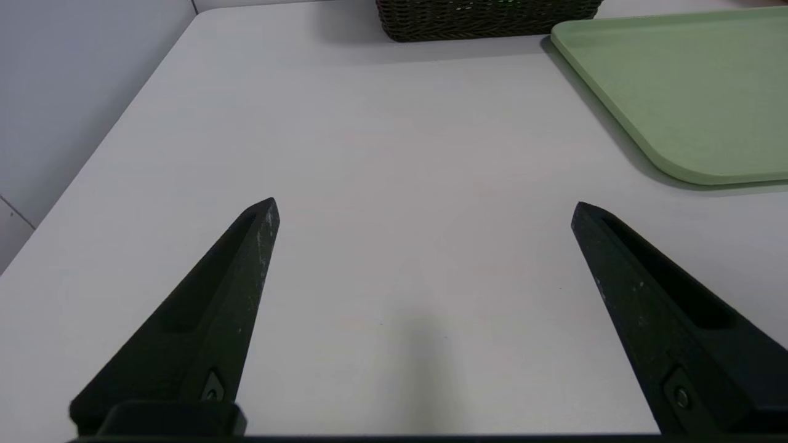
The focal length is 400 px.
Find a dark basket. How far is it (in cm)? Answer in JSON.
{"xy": [417, 20], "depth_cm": 42.1}
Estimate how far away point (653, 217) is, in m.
0.246
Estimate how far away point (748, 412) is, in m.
0.062
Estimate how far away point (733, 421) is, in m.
0.064
